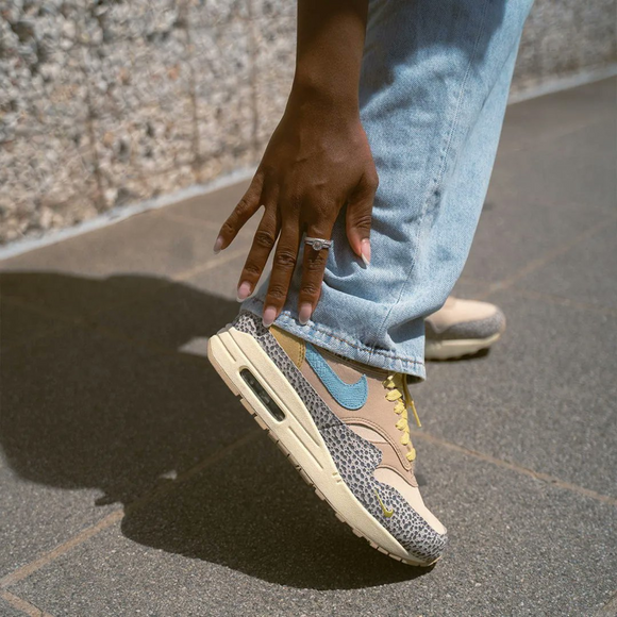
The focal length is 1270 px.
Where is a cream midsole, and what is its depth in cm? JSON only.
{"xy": [295, 429], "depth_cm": 106.2}
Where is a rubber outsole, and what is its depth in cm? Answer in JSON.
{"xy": [295, 461], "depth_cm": 105.8}
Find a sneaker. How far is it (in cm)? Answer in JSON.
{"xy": [335, 432], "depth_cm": 107.2}
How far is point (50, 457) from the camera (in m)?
1.241
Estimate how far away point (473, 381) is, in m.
1.430
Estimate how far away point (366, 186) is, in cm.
106.1
